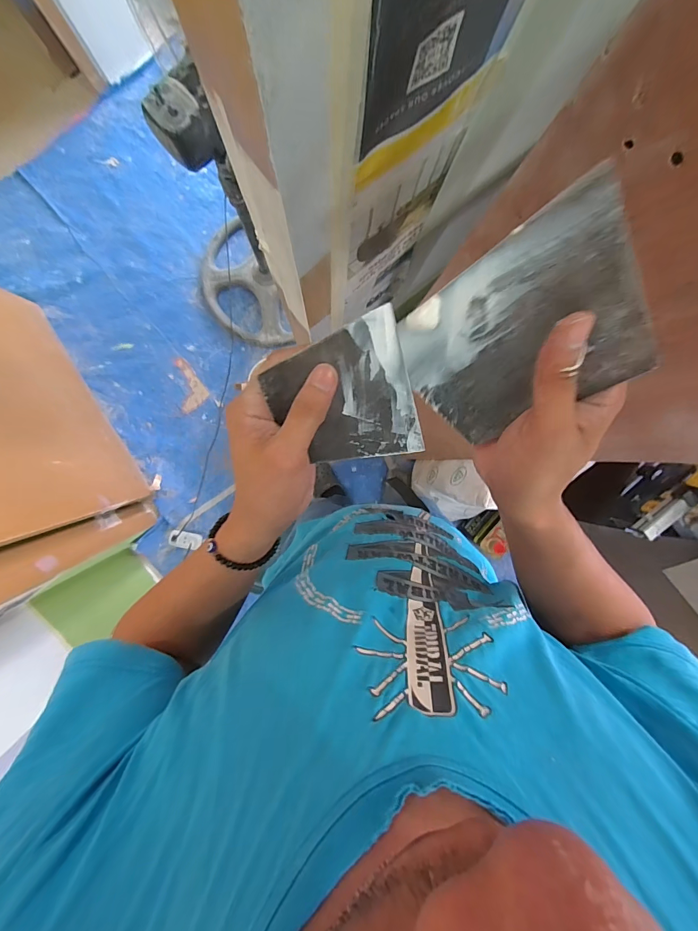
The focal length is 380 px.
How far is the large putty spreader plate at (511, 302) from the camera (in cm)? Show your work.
Endpoints: (405, 369), (637, 264)
True span ≈ 14.8 cm
Apparent span = √((637 − 405)² + (369 − 264)²) = 255 px
Depth = focal length × true span ÷ apparent span = 380 × 14.8 ÷ 255 = 22.1 cm
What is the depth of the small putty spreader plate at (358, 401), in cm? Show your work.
Endpoints: (383, 304), (418, 453)
True span ≈ 10.8 cm
Apparent span = √((418 − 383)² + (453 − 304)²) = 153 px
Depth = focal length × true span ÷ apparent span = 380 × 10.8 ÷ 153 = 26.8 cm
